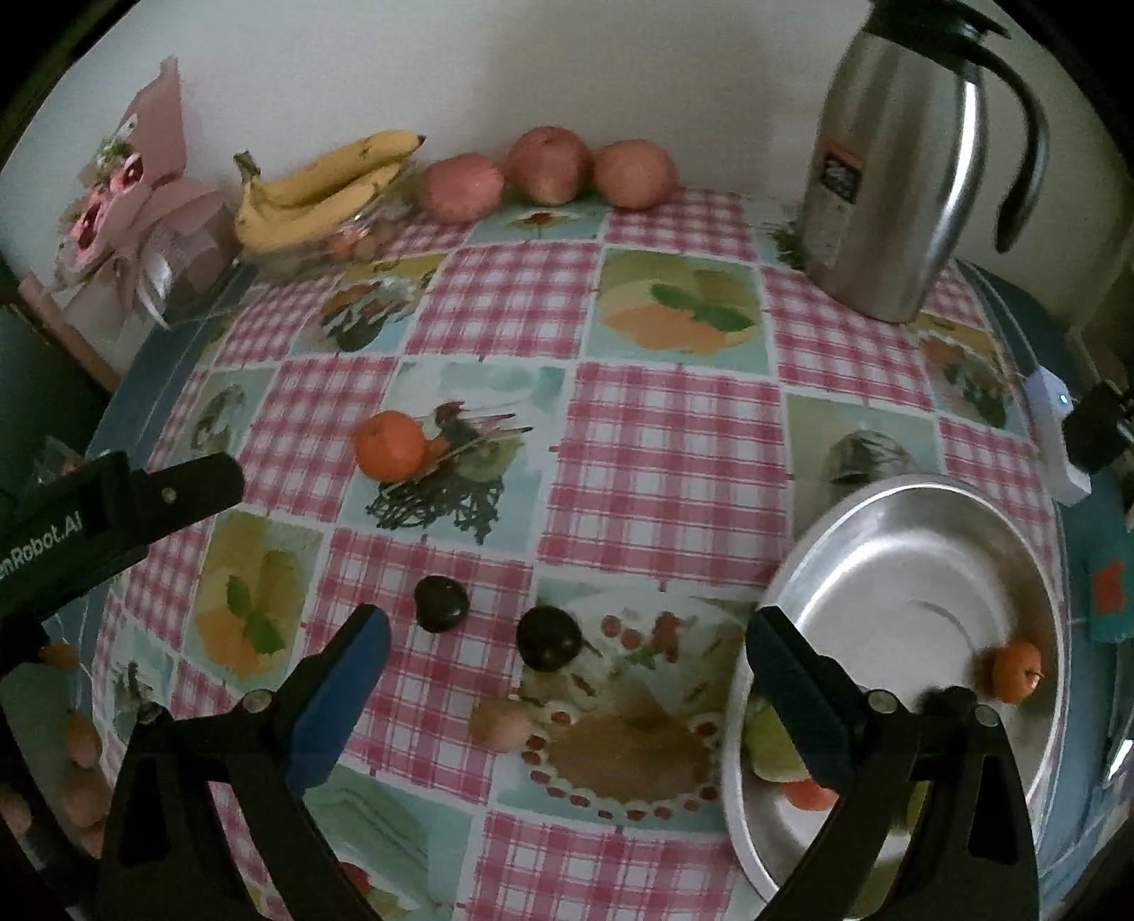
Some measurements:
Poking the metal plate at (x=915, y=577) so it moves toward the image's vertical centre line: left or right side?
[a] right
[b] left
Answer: a
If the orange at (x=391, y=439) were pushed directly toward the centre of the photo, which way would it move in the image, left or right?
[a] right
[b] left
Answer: a
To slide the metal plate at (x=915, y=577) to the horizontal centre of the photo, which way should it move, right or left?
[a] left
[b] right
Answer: a
